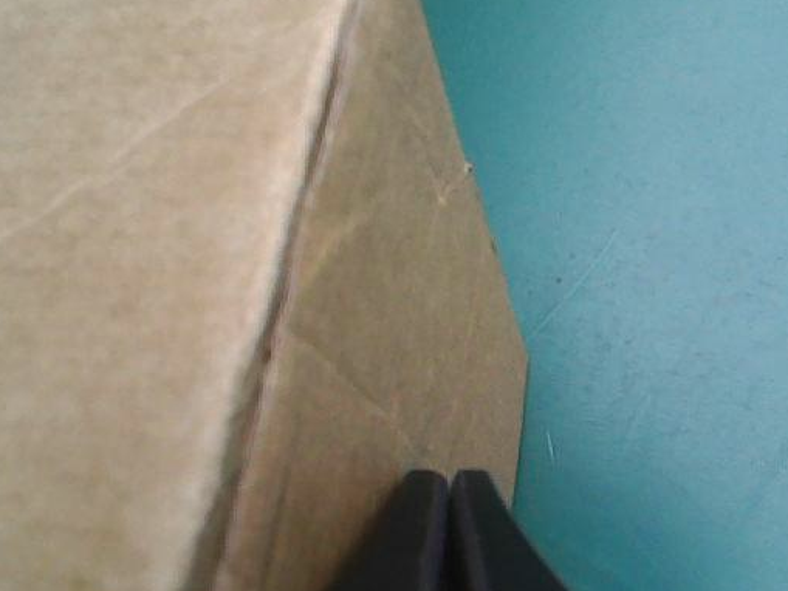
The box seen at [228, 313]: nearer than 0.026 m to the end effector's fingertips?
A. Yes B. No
B. No

